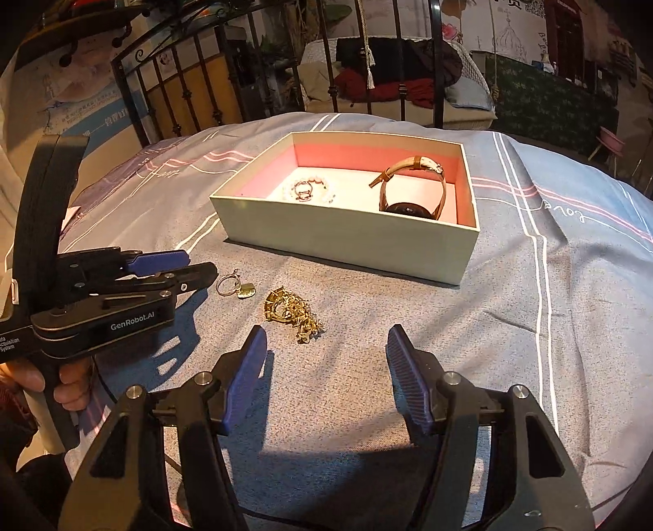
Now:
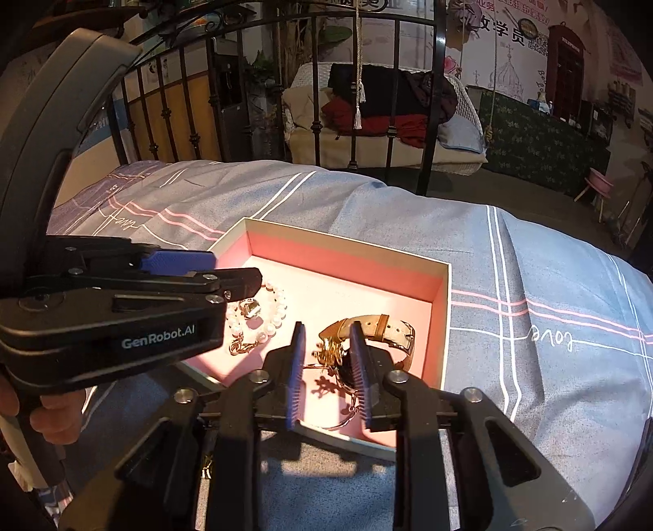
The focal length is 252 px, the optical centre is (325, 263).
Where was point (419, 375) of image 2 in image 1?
[454, 223]
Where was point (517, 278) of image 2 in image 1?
[524, 174]
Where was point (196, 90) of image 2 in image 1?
[214, 71]
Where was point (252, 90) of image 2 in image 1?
[262, 72]
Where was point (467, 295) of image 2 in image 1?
[483, 180]
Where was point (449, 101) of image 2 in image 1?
[454, 65]
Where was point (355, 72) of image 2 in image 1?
[362, 42]
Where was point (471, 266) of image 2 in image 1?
[483, 164]
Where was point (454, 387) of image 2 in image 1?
[486, 232]
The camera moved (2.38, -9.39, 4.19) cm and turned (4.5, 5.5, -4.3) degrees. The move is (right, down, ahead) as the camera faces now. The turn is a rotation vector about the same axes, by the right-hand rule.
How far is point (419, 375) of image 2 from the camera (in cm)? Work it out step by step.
In image 1: (454, 223)
Lens distortion: too large to triangulate
Depth ≈ 16.5 cm
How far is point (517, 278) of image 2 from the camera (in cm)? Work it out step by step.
In image 1: (524, 174)
Lens distortion: too large to triangulate
Depth ≈ 22.3 cm
